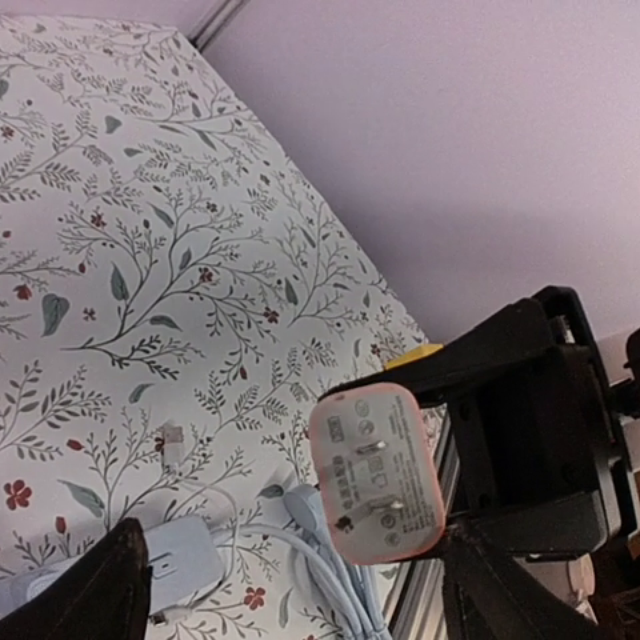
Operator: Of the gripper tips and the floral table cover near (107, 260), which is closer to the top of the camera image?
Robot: the floral table cover near (107, 260)
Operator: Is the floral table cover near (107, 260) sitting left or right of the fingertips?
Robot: left
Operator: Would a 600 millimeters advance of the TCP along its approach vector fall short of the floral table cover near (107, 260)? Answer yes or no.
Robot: no
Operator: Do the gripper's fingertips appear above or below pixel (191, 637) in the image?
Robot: above
